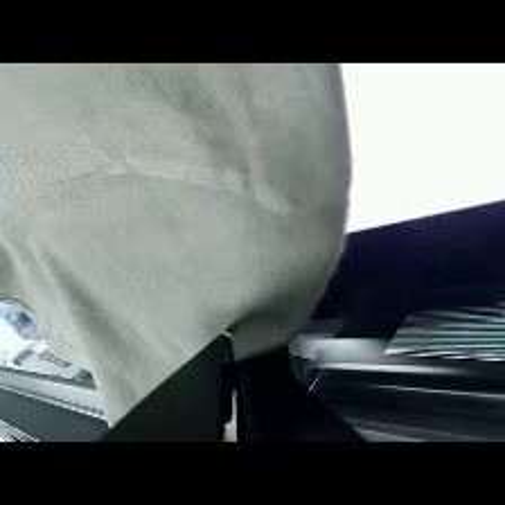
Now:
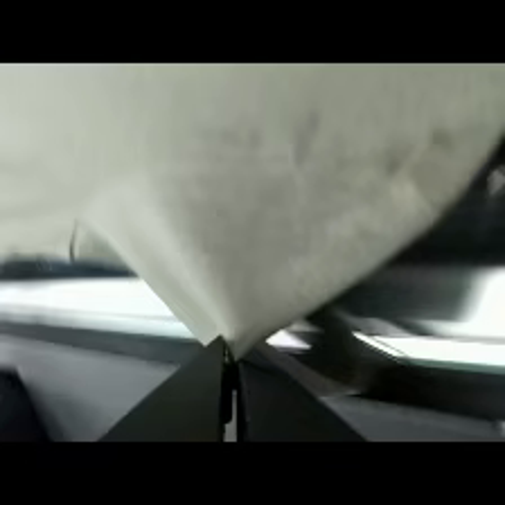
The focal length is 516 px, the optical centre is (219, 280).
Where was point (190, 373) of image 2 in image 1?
on the gripper
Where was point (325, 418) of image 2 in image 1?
on the gripper
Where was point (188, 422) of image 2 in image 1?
on the gripper
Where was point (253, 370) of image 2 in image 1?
on the gripper
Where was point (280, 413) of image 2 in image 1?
on the gripper
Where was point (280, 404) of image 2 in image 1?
on the gripper
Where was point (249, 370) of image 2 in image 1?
on the gripper
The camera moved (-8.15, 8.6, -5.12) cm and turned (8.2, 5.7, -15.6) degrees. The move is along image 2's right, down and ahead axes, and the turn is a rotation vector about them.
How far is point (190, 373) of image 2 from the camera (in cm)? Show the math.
In image 1: it moves with the camera, so can't triangulate
Depth by eye ≈ 13.3 cm
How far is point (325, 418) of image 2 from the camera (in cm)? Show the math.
In image 1: it moves with the camera, so can't triangulate
Depth by eye ≈ 10.9 cm
